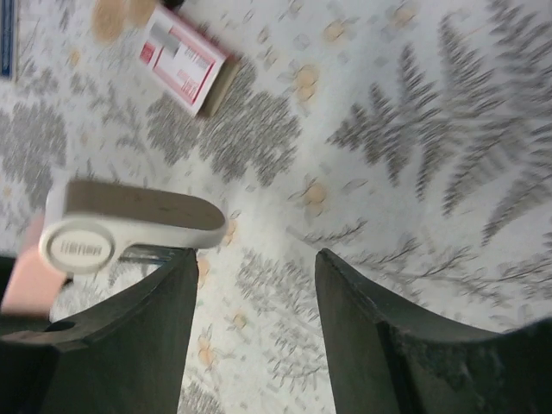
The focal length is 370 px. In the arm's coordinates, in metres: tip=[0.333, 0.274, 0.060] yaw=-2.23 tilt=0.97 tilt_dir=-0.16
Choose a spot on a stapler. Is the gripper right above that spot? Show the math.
Stapler: pixel (109, 222)
Going straight down, the gripper lands at: (317, 240)
Error right in the image: about -0.023 m
Error up in the image: about 0.017 m
Image right, in the arm's axes = (cos(yaw), sin(yaw)) = (cos(-2.23), sin(-2.23)) = (-0.612, -0.790)
Image up, in the arm's axes = (-sin(yaw), cos(yaw)) = (0.790, -0.612)
Move = error right * image right + error up * image up = -0.023 * (-0.612, -0.790) + 0.017 * (0.790, -0.612) = (0.028, 0.008) m
Target = tip + move = (0.333, 0.274) + (0.028, 0.008) = (0.361, 0.282) m
Length of the move = sqrt(0.028^2 + 0.008^2) = 0.029 m
Lined up (within 0.02 m)? 0.029 >= 0.02, so no
